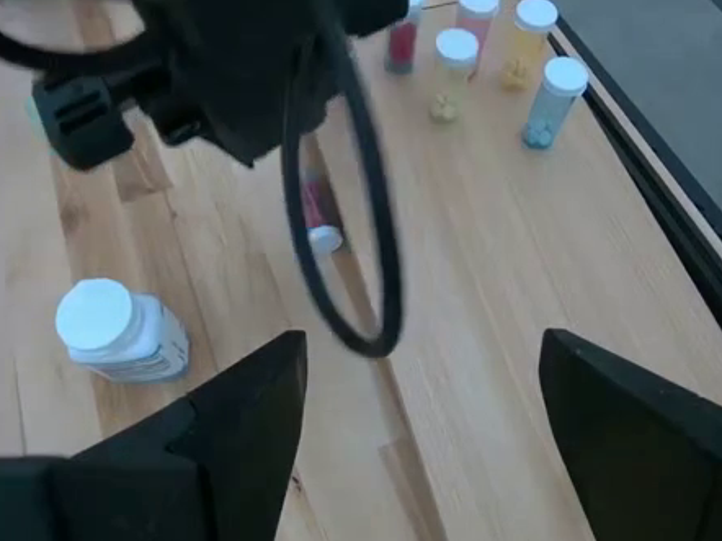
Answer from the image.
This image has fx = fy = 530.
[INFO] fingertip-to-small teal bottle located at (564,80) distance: 10in
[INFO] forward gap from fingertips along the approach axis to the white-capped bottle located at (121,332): 6in
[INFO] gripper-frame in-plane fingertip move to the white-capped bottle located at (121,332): Left: 6in; down: 3in
